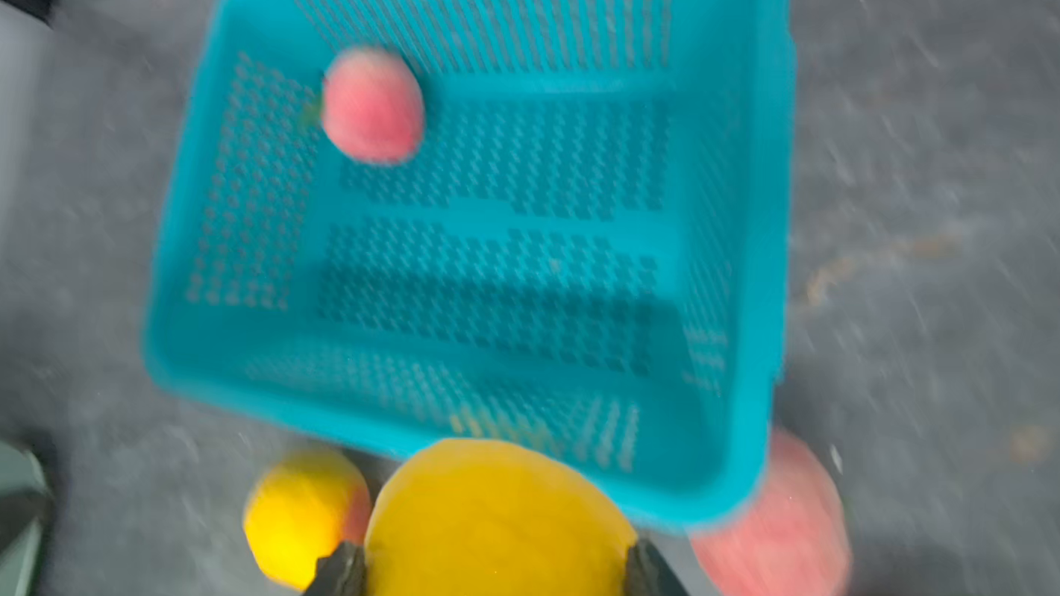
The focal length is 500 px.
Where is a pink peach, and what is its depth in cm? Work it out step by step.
Location: (374, 105)
Opposite edges: (323, 101), (424, 110)
Size in pixels = √((424 − 323)² + (110 − 101)²) = 101 px
Actual size ≈ 6.9 cm
Distance from the camera = focal length × actual size / size in pixels = 500 × 6.9 / 101 = 34.2 cm
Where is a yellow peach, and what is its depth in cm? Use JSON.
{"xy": [491, 557], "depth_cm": 8.2}
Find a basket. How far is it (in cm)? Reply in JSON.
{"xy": [491, 285], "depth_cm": 35.4}
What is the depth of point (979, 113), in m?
0.28
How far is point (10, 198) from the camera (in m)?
0.60
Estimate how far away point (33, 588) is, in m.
0.44
